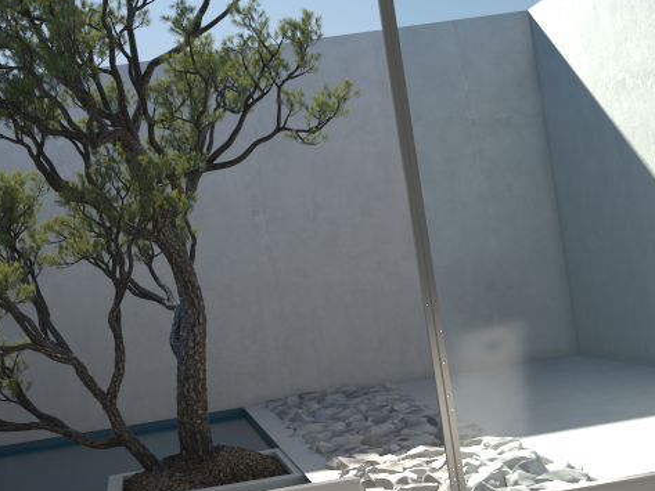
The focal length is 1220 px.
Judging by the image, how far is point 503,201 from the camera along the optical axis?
3717mm

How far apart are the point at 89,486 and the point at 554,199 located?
4.11 metres

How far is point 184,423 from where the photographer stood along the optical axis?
6.38 metres

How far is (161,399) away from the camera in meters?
9.32

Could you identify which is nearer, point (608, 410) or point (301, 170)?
point (608, 410)

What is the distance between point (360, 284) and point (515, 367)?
590 centimetres

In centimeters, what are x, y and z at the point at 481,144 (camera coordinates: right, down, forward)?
(46, -30, 371)

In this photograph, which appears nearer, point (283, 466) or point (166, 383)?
point (283, 466)

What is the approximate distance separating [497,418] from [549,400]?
0.17 metres

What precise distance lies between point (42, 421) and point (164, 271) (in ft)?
9.54

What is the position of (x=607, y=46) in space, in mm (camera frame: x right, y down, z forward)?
(840, -600, 3784)

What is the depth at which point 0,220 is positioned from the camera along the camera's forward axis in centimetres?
674

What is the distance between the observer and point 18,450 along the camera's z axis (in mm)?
9094

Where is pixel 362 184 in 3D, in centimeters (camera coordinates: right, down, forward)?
(27, -47, 963)

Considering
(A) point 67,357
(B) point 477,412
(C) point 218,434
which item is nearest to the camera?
(B) point 477,412

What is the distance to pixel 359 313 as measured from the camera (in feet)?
31.5

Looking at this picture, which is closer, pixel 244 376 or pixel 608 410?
pixel 608 410

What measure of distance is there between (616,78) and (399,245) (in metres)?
5.91

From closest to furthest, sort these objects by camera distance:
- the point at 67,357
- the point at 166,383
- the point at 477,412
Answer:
the point at 477,412
the point at 67,357
the point at 166,383

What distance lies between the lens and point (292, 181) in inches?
376

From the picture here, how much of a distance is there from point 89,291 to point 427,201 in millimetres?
5987

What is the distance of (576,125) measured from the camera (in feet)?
12.3

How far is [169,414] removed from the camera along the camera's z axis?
9332mm
